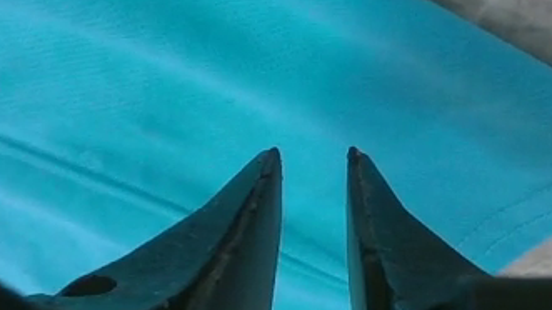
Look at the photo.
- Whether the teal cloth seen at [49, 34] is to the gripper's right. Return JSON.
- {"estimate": false}
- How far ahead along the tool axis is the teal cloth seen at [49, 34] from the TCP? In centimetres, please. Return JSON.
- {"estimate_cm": 4.0}
